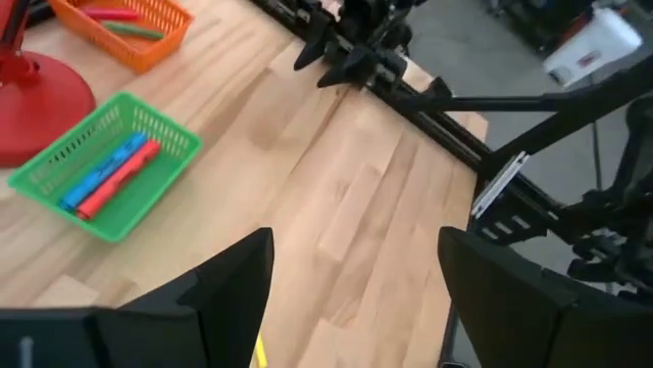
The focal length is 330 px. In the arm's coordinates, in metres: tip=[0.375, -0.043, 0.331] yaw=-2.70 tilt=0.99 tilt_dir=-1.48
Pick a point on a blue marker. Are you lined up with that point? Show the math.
Blue marker: at (92, 182)
Where the gripper would land if lowered vertically: (200, 347)
Gap right in the picture ≈ -0.153 m
Gap up in the picture ≈ 0.159 m
Picture right, in the arm's axes = (cos(yaw), sin(yaw)) = (cos(-2.70), sin(-2.70)) = (-0.904, -0.427)
Picture up, in the arm's axes = (-sin(yaw), cos(yaw)) = (0.427, -0.904)
Move = gap right · picture right + gap up · picture up = -0.153 · (-0.904, -0.427) + 0.159 · (0.427, -0.904) = (0.206, -0.078) m
Target = tip + move = (0.375, -0.043) + (0.206, -0.078) = (0.581, -0.121) m
Distance to move = √(0.206² + (-0.078)²) = 0.220 m
Lined up (within 0.02 m)? 0.220 ≥ 0.02, so no
